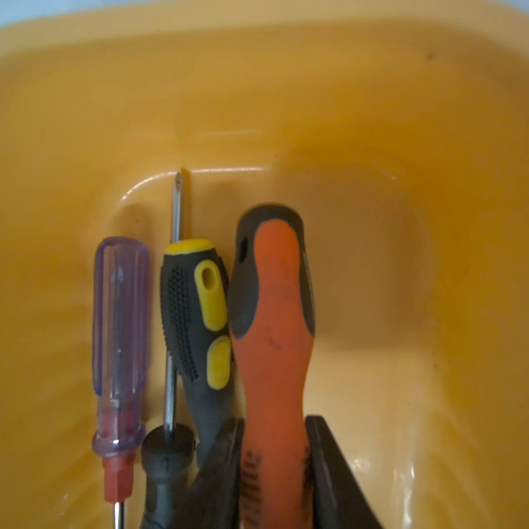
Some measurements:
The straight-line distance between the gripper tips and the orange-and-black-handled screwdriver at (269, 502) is twenty-seven millimetres.
